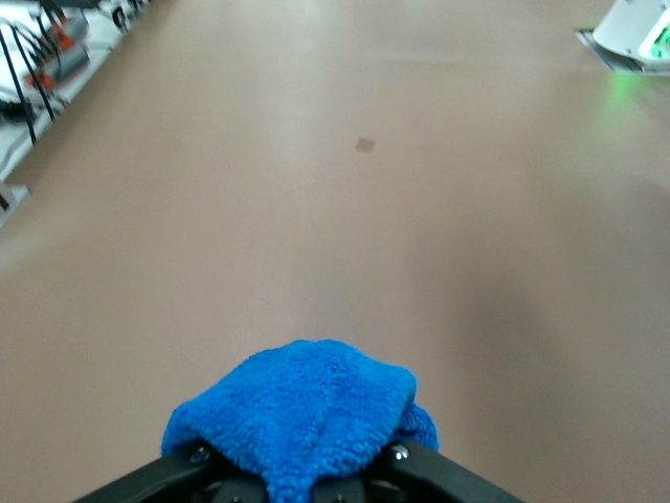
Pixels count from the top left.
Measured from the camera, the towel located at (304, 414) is 103 mm away.
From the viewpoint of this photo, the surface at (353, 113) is 636 mm away.
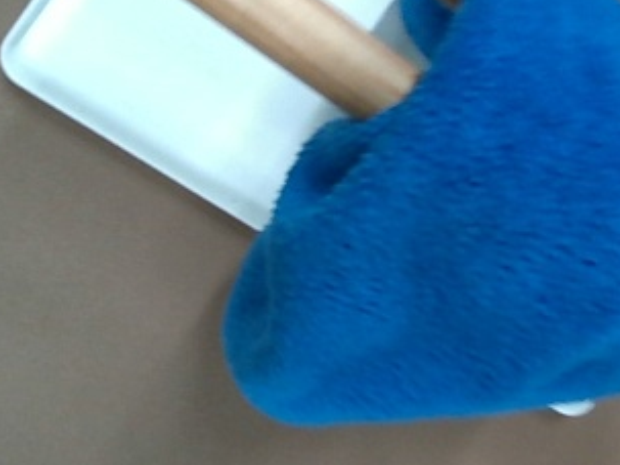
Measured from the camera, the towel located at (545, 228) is 136 mm away.
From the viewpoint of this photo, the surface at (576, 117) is 139 mm away.
